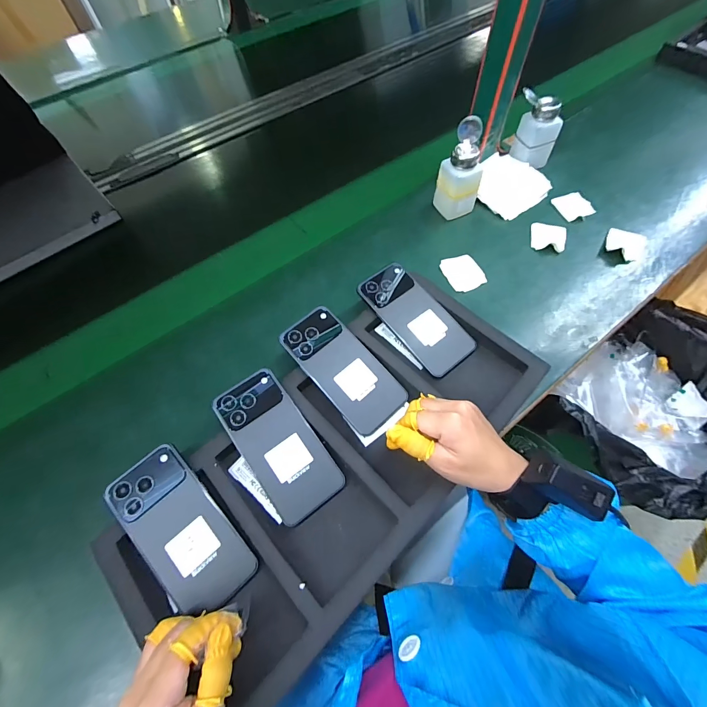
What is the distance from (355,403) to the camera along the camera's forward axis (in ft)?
1.299

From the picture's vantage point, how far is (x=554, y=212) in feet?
1.815

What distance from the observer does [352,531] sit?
1.102 ft

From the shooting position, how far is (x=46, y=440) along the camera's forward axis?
419mm

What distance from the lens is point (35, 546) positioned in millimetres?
363

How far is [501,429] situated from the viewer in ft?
1.278

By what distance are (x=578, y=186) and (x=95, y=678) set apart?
90.6 centimetres

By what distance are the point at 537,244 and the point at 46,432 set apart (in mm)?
734

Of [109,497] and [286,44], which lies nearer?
[109,497]

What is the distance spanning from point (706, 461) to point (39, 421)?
98.0cm

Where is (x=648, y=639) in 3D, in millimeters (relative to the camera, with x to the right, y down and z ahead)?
(157, 153, 180)

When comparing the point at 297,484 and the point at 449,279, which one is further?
the point at 449,279

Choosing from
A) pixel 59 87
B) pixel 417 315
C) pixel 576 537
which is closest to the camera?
pixel 576 537

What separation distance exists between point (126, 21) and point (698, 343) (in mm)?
2635

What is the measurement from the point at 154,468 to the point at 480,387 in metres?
0.374

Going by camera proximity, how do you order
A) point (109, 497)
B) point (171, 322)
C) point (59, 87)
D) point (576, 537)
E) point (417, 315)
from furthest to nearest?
point (59, 87)
point (171, 322)
point (417, 315)
point (109, 497)
point (576, 537)

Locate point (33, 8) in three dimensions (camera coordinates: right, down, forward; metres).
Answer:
(-1.350, -1.458, 1.419)

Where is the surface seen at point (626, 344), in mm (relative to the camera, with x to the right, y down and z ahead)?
(514, -16, 633)

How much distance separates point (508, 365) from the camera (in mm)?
412

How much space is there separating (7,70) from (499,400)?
2383mm

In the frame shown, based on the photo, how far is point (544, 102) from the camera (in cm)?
53.9

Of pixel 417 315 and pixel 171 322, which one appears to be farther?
pixel 171 322

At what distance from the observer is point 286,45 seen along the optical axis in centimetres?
186.9
